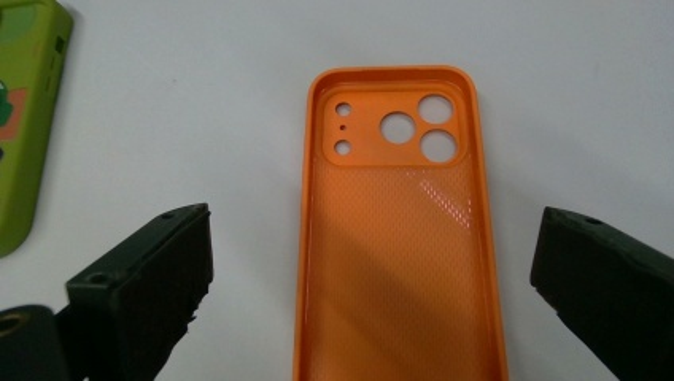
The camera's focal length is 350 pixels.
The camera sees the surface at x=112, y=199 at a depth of 16.4 centimetres.
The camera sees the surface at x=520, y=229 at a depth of 14.0 centimetres.
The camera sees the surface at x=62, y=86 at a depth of 19.1 centimetres.
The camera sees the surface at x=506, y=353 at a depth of 12.6 centimetres.
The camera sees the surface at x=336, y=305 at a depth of 13.8 centimetres.
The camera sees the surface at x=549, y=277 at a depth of 8.4 centimetres.
